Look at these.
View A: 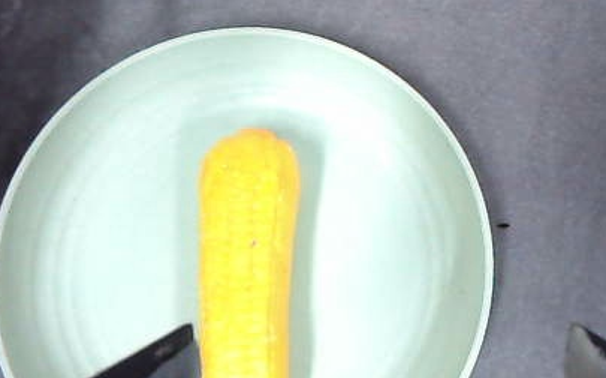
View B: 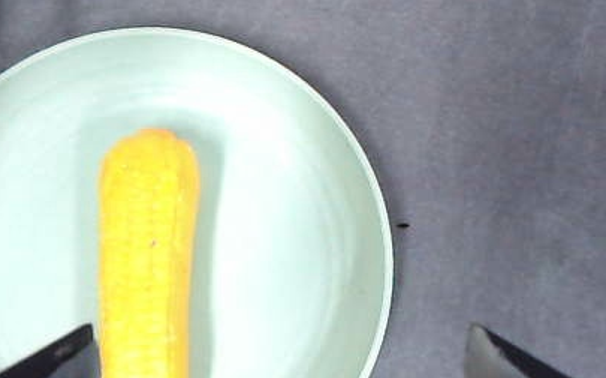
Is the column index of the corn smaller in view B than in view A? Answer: yes
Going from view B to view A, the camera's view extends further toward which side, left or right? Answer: left
